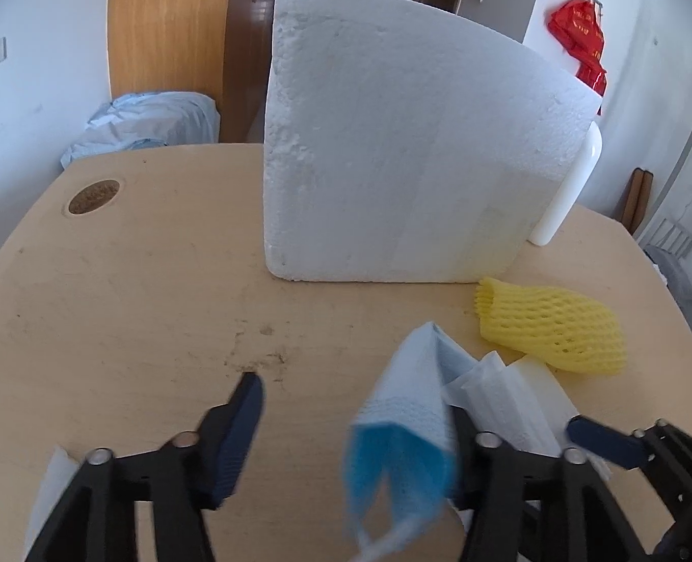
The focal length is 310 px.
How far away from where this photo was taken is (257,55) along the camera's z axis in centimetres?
176.0

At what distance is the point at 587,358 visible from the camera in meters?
0.15

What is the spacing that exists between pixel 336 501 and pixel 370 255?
12.8 centimetres

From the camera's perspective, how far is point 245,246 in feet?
0.67

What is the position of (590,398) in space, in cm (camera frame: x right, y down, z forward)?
(17.9, 8.1, 16.3)

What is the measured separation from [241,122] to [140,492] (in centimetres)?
205.3

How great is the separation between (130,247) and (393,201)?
0.18 meters

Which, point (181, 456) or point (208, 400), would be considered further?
point (208, 400)

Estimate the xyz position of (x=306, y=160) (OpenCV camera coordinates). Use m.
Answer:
(-0.016, -0.051, 0.125)

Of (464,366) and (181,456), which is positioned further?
(464,366)

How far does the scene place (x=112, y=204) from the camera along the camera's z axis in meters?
0.21

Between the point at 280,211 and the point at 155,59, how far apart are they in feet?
4.80

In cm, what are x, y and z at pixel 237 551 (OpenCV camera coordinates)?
(-4.3, 10.9, 8.6)

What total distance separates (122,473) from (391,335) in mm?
147

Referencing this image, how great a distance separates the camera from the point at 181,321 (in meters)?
0.15

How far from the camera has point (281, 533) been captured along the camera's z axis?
9.5 centimetres

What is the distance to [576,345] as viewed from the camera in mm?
154

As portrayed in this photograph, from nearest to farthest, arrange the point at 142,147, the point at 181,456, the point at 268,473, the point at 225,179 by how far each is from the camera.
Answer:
1. the point at 181,456
2. the point at 268,473
3. the point at 225,179
4. the point at 142,147

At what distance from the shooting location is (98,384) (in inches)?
4.66

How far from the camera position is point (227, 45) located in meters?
1.00

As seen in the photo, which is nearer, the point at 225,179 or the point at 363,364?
the point at 363,364

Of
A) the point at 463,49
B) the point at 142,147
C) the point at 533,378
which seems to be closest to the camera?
the point at 463,49

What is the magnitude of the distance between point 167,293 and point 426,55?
0.18 metres
